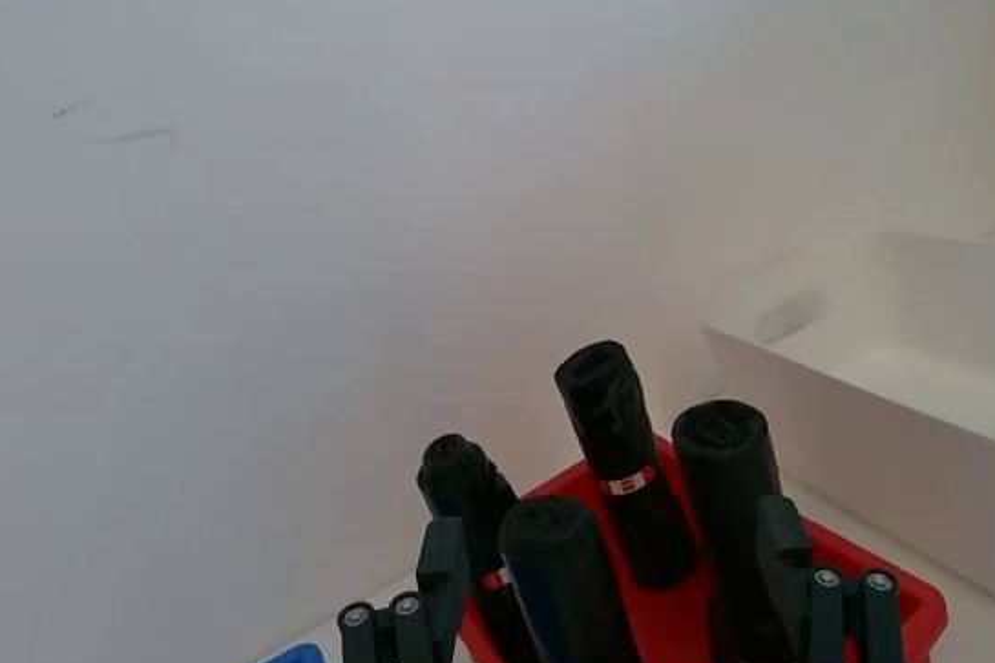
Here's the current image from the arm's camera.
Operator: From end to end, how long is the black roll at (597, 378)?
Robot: About 6.2 inches
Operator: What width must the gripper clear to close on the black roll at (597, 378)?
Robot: About 1.5 inches
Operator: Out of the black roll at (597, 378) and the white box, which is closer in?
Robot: The black roll
